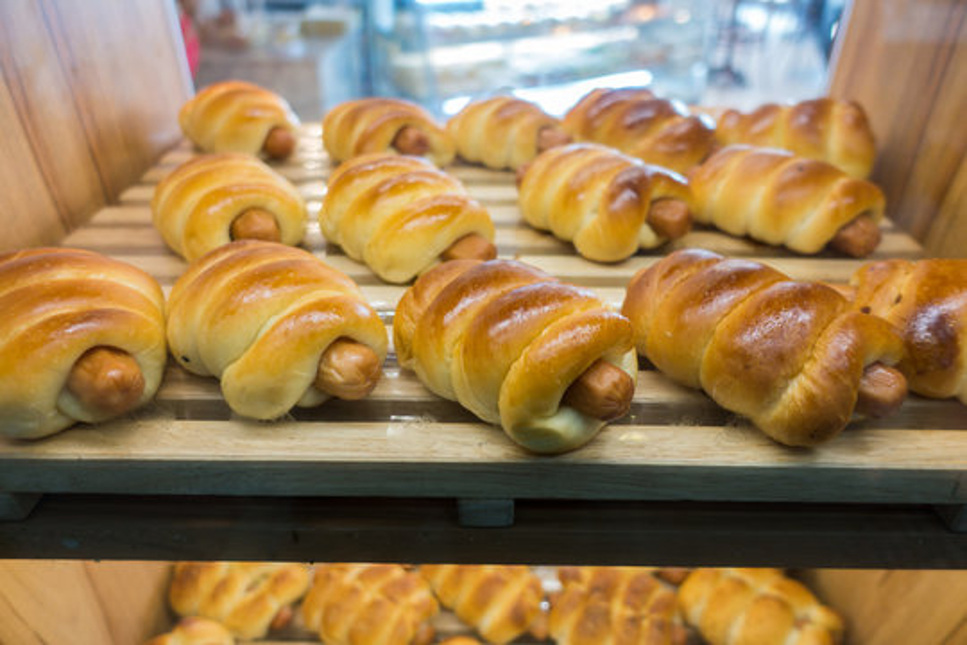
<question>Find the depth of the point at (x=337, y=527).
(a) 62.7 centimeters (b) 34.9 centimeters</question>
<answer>(b)</answer>
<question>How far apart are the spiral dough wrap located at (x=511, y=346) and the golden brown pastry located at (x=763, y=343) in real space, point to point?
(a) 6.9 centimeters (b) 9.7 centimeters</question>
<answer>(b)</answer>
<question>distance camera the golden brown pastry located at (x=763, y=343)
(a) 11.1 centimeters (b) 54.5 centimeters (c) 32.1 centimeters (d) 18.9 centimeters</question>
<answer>(c)</answer>
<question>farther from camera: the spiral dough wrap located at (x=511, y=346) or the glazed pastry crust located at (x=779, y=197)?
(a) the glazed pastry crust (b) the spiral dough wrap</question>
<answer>(a)</answer>
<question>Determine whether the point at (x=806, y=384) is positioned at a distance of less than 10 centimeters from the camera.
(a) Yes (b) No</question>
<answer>(b)</answer>
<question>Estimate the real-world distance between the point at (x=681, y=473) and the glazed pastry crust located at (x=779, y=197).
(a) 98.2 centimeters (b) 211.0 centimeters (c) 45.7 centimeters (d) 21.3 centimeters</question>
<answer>(d)</answer>
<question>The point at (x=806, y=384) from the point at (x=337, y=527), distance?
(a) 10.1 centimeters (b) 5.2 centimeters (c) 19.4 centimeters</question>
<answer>(c)</answer>
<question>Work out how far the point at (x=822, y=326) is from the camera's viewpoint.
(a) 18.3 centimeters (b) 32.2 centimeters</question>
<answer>(b)</answer>
